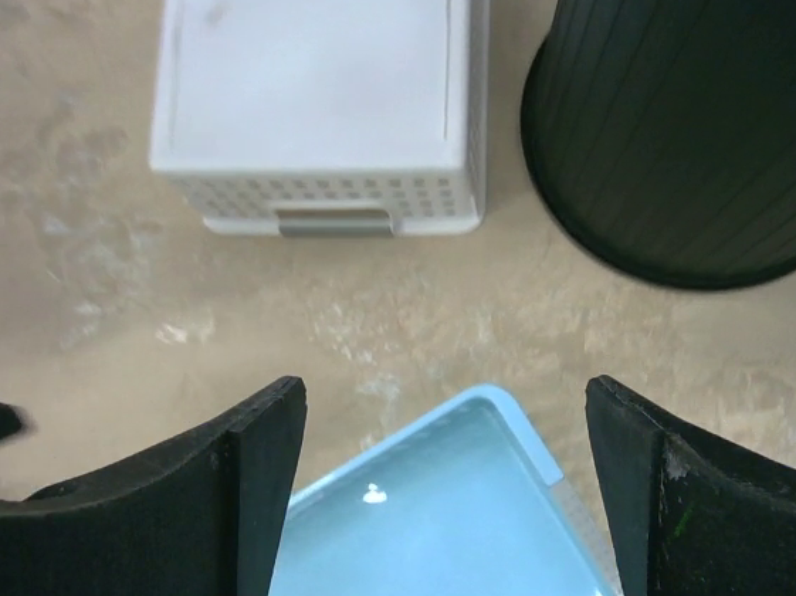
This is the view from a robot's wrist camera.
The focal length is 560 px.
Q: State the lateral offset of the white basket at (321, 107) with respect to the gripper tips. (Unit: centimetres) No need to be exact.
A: I'd say 7 centimetres left.
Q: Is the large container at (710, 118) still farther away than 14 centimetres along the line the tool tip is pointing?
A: No.
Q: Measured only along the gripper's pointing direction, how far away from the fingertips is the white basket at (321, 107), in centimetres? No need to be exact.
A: Around 22 centimetres forward.
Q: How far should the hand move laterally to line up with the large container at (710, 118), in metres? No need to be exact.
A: 0.10 metres right, roughly.
